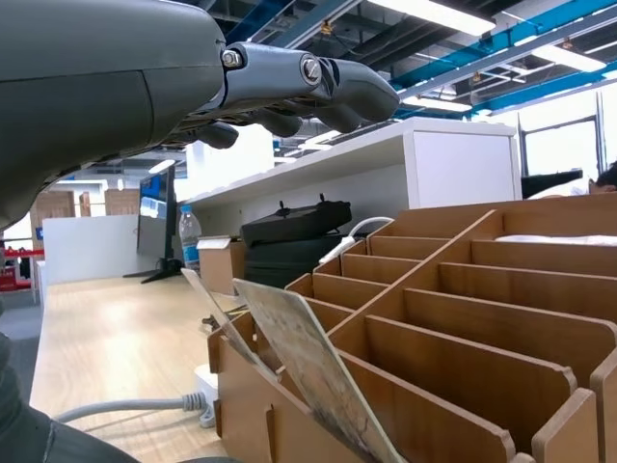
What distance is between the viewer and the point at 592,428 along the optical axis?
0.354ft

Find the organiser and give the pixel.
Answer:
(491, 318)

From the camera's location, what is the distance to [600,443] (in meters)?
0.11

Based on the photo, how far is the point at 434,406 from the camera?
0.12m

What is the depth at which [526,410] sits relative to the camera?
128 mm

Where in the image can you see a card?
[308, 370]
